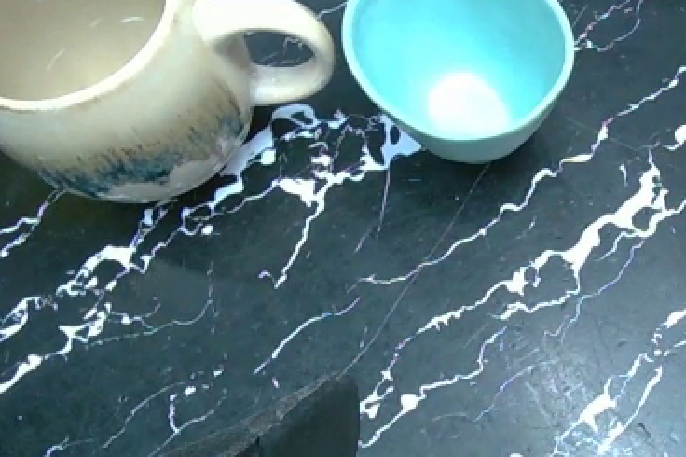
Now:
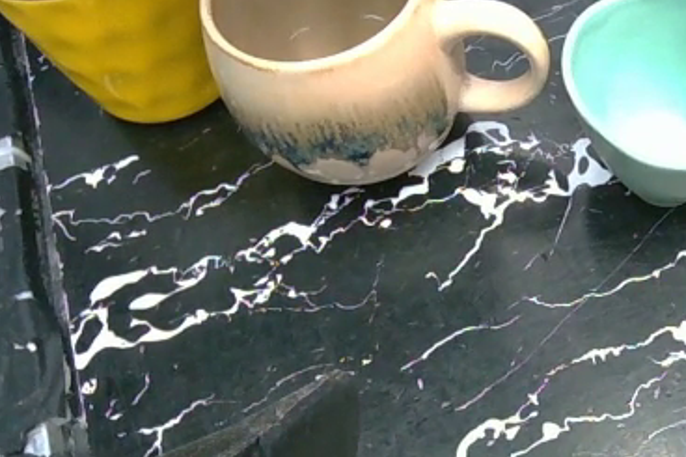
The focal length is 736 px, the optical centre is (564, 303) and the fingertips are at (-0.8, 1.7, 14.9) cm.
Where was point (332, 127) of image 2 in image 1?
[118, 154]
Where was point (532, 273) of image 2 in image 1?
[363, 253]
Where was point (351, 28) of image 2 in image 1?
[114, 37]
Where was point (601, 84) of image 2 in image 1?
[392, 59]
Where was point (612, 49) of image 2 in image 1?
[395, 20]
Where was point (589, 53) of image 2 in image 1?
[372, 29]
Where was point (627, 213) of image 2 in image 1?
[446, 176]
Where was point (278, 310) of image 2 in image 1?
[115, 339]
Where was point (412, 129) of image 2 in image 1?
[206, 138]
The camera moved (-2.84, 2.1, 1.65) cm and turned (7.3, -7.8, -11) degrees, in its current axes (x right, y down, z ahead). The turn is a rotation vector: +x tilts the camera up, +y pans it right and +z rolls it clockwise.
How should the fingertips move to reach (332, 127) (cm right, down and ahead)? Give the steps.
Same point in image 1: (118, 154)
Lens distortion: small
Without the rotation = (118, 154) rotated by (-7.3, 7.8, 11) degrees = (277, 190)
Shift in y = 190 - 127 = 63 px
Pixels from centre = 190 - 303 = -113 px
Depth = (focal length × move down - pixels from centre × move ahead) / shift = (736 × 2.1 - (-113) × 1.65) / 63 = (1545.6 - (-186.45)) / 63 = 1732.05 / 63 = 27.5 cm
Right of the camera = (x - centre x) × depth / focal length = (332 - 564) × 27.5 / 736 = -8.7 cm
Down from the camera = (y - centre y) × depth / focal length = (127 - 303) × 27.5 / 736 = -6.6 cm
Offset = (right, down, depth) - fingertips = (-8.7, -6.6, 27.5) - (-0.8, 1.7, 14.9) = (-7.9, -8.3, 12.6) cm
Is that point where the fingertips would close? no
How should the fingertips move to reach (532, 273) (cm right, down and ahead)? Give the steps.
Same point in image 1: (363, 253)
Lens distortion: small
Without the rotation = (363, 253) rotated by (-7.3, 7.8, 11) degrees = (471, 320)
Shift in x = 471 - 532 = -61 px
Pixels from centre = 471 - 564 = -93 px
Depth = (focal length × move right - pixels from centre × move ahead) / shift = (736 × (-2.84) - (-93) × 1.65) / (-61) = (-2090.24 - (-153.45)) / (-61) = -1936.79 / (-61) = 31.8 cm
Right of the camera = (x - centre x) × depth / focal length = (532 - 564) × 31.8 / 736 = -1.4 cm
Down from the camera = (y - centre y) × depth / focal length = (273 - 303) × 31.8 / 736 = -1.3 cm
Offset = (right, down, depth) - fingertips = (-1.4, -1.3, 31.8) - (-0.8, 1.7, 14.9) = (-0.6, -3.0, 16.9) cm
Is that point where the fingertips would close? no
